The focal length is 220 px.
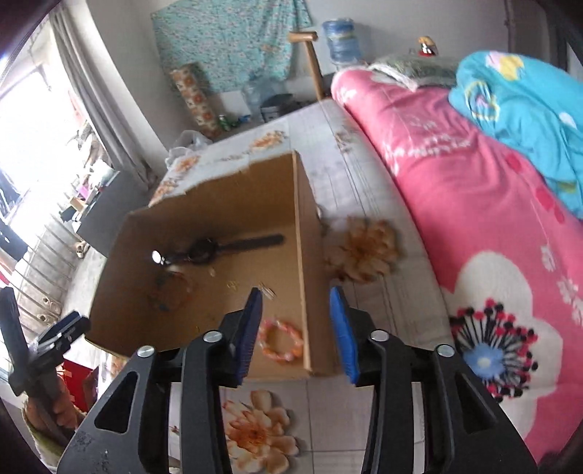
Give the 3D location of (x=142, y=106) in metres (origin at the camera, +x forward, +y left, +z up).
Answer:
(1.186, 1.206, 1.026)

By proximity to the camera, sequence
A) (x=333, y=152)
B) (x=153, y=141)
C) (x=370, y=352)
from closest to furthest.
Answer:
(x=370, y=352)
(x=333, y=152)
(x=153, y=141)

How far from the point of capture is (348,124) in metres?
0.423

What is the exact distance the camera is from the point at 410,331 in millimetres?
171

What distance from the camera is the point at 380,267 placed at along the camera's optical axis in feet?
0.724

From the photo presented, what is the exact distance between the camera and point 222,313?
257 mm

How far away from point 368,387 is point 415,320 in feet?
0.244

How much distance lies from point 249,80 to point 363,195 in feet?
5.953

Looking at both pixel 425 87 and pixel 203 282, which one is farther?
pixel 425 87

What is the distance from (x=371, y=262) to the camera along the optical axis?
0.229 metres

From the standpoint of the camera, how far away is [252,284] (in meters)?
0.271

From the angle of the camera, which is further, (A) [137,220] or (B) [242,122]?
(B) [242,122]

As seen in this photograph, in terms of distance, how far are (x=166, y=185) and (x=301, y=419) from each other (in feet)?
2.011

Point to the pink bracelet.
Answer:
(282, 341)

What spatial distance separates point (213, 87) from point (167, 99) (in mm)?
428

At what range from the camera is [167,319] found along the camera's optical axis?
0.274m

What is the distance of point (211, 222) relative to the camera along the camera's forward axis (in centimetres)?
29.9

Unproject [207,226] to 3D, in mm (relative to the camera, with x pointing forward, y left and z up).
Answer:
(304, 130, 18)
